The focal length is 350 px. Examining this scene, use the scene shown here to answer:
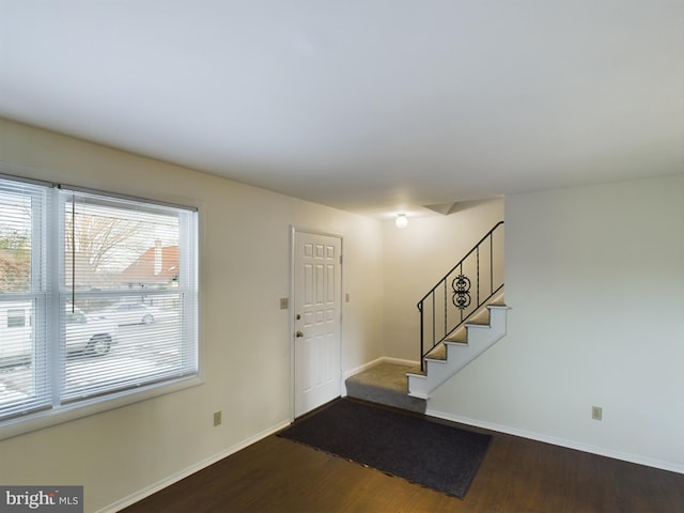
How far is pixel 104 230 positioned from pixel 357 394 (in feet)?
11.4

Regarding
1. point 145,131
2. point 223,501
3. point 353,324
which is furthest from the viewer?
point 353,324

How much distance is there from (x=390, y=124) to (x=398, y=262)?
376cm

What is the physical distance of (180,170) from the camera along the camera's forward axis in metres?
2.81

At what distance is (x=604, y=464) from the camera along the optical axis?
3021 millimetres

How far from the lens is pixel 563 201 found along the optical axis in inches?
135

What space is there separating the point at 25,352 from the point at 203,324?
1123 millimetres

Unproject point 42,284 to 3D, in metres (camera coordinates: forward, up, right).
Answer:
(2.11, -0.17, -1.78)

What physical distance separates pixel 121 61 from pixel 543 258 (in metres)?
3.66

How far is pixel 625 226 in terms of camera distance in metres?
3.18

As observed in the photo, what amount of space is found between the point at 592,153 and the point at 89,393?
3.72m

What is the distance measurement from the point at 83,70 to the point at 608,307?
4.10 m

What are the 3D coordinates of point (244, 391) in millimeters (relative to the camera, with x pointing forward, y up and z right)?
(3285, -1254, -907)

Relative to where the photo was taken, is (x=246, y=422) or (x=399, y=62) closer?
(x=399, y=62)

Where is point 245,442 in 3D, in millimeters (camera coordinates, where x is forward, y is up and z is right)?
(3275, -1725, -894)

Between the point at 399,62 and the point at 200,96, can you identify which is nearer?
the point at 399,62

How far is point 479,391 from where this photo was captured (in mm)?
3783

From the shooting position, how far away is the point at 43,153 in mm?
2102

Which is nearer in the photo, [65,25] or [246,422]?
[65,25]

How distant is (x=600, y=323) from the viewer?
3.26 meters

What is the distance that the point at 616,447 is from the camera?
3152mm

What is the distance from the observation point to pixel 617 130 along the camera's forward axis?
2051 mm

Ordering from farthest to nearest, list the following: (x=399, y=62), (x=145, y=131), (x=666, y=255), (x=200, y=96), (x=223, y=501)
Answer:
(x=666, y=255) → (x=223, y=501) → (x=145, y=131) → (x=200, y=96) → (x=399, y=62)
